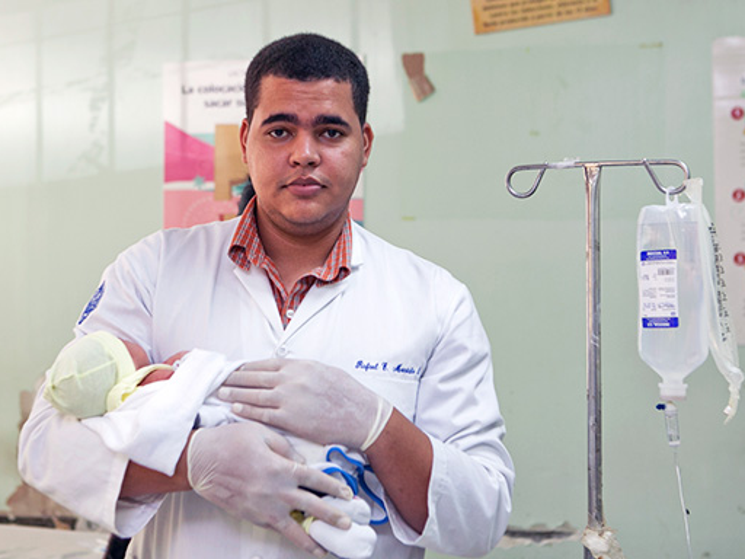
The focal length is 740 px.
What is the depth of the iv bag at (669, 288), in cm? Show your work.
Edge pixels: (670, 201), (674, 401)
Actual size ≈ 35.2 cm
Apparent size = √((674 - 670)² + (401 - 201)²) = 200 px
Depth = focal length × actual size / apparent size = 740 × 35.2 / 200 = 130.2 cm
